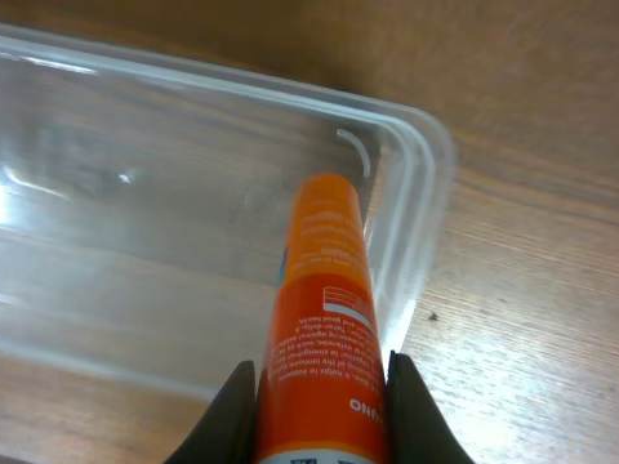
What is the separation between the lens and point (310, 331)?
0.081 meters

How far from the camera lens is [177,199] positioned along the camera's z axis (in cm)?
26.0

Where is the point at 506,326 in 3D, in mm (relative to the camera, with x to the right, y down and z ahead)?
(125, 60, 269)

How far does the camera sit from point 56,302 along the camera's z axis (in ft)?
0.943

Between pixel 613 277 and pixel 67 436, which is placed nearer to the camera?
pixel 613 277

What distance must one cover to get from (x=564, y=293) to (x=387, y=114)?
0.155m

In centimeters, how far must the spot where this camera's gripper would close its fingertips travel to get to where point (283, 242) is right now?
17.2

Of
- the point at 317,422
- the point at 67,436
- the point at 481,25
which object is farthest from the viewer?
the point at 67,436

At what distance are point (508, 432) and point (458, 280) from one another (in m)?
0.121

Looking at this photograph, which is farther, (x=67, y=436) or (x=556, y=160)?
(x=67, y=436)

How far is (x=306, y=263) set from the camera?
100 millimetres

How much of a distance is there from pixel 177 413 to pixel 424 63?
289 millimetres

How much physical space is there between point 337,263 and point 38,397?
12.82 inches

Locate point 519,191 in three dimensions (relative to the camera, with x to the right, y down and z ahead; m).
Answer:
(0.121, -0.024, 0.245)

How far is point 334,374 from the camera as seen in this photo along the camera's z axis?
72 mm

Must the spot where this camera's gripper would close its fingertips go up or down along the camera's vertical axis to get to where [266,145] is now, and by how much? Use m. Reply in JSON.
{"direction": "up", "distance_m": 0.086}

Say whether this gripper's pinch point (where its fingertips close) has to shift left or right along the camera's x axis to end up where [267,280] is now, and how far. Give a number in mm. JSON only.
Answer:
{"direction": "left", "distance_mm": 24}

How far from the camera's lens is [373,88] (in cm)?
23.4

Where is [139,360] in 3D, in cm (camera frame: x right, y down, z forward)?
(-12.2, 9.2, 29.6)

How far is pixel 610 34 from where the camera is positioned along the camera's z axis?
220 millimetres

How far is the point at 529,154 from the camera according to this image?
23.9cm

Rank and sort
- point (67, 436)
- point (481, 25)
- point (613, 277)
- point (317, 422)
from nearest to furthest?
point (317, 422), point (481, 25), point (613, 277), point (67, 436)

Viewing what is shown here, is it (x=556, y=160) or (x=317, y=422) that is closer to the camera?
(x=317, y=422)

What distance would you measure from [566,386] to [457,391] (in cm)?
7.0

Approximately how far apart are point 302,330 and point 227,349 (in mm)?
223

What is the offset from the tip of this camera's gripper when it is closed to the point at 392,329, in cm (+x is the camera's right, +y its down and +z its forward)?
(5.7, 2.9, 18.1)

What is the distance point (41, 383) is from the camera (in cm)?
30.8
